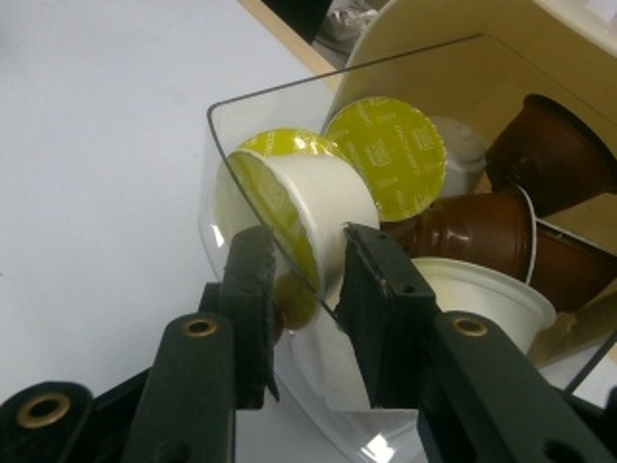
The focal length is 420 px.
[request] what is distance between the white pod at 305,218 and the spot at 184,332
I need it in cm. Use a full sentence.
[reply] The white pod at 305,218 and the spot at 184,332 are 5.3 centimetres apart.
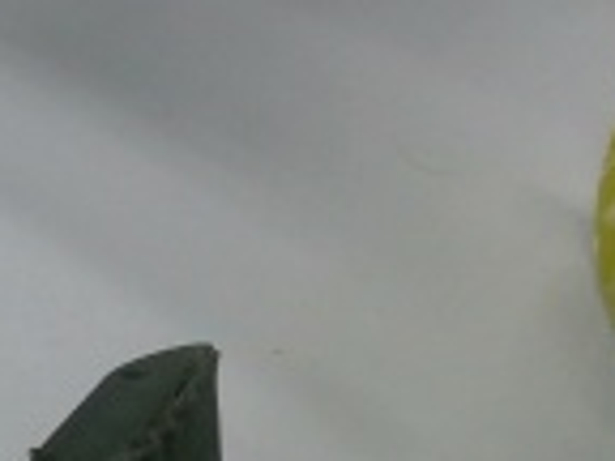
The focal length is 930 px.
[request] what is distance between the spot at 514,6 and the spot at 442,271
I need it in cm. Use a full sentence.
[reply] The spot at 514,6 and the spot at 442,271 are 7.4 centimetres apart.
